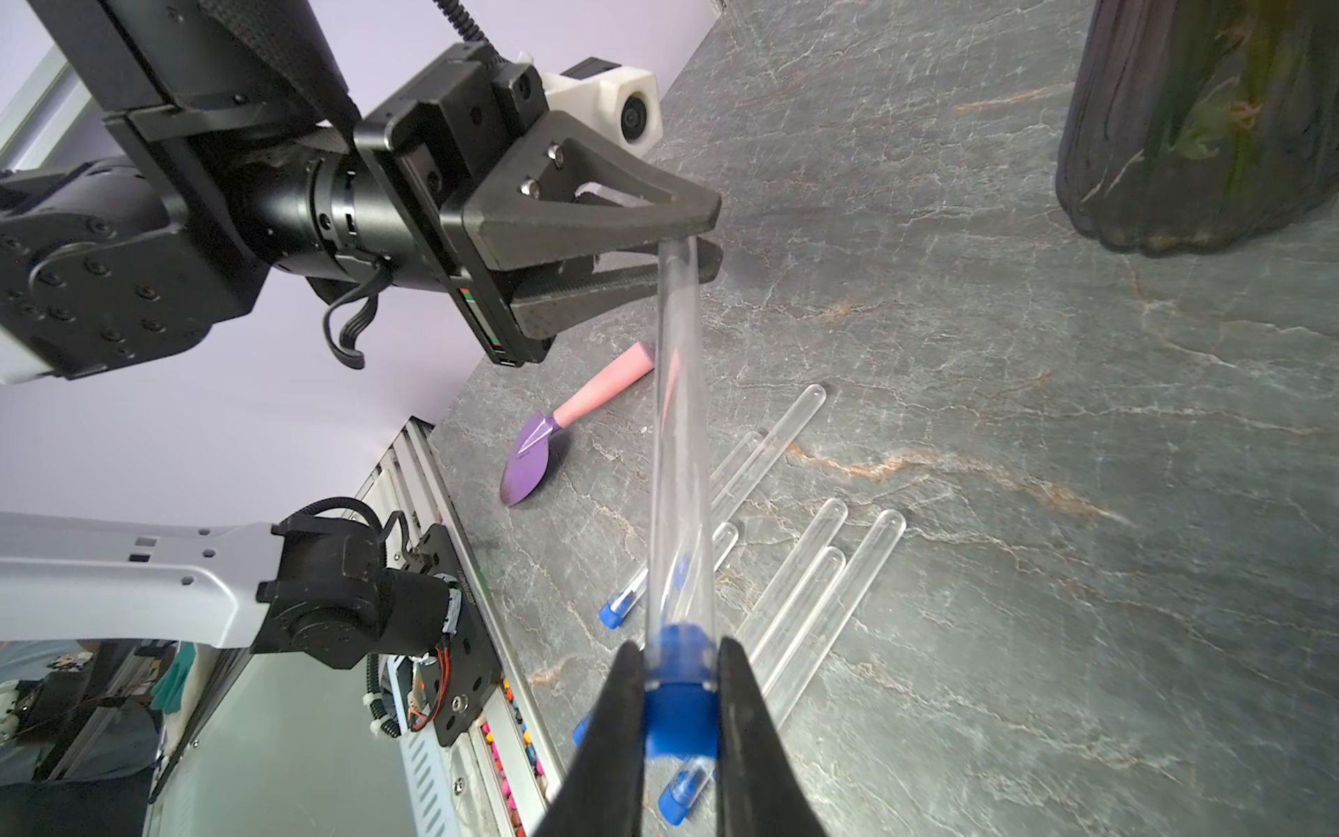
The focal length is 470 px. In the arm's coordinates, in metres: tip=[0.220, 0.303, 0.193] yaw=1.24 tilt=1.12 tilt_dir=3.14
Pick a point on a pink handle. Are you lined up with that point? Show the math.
Pink handle: at (634, 361)
Spot straight below the gripper: (888, 700)
Offset right in the image: about -0.147 m
Offset up in the image: about 0.235 m
Image right, in the arm's axes = (cos(yaw), sin(yaw)) = (cos(1.24), sin(1.24)) = (0.325, 0.946)
Image up, in the arm's axes = (-sin(yaw), cos(yaw)) = (-0.946, 0.325)
Move = offset right * image right + offset up * image up = -0.147 * (0.325, 0.946) + 0.235 * (-0.946, 0.325) = (-0.270, -0.063) m
Goal = tip + move = (0.220, 0.303) + (-0.270, -0.063) = (-0.050, 0.240) m
Length of the move = sqrt((-0.270)^2 + (-0.063)^2) = 0.277 m
Lined up (within 0.02 m)? 0.277 >= 0.02, so no
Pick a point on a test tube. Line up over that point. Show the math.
Test tube: at (681, 579)
Spot straight below the gripper: (888, 700)
Offset right in the image: about 0.008 m (measured in the arm's xy plane; from this camera angle, the point appears left of the landing spot)
Offset up in the image: about 0.014 m
Image right, in the arm's axes = (cos(yaw), sin(yaw)) = (cos(1.24), sin(1.24)) = (0.325, 0.946)
Image up, in the arm's axes = (-sin(yaw), cos(yaw)) = (-0.946, 0.325)
Move = offset right * image right + offset up * image up = 0.008 * (0.325, 0.946) + 0.014 * (-0.946, 0.325) = (-0.011, 0.012) m
Goal = tip + move = (0.220, 0.303) + (-0.011, 0.012) = (0.209, 0.315) m
Length of the move = sqrt((-0.011)^2 + 0.012^2) = 0.016 m
Lined up already (within 0.02 m)? 0.016 < 0.02, so yes
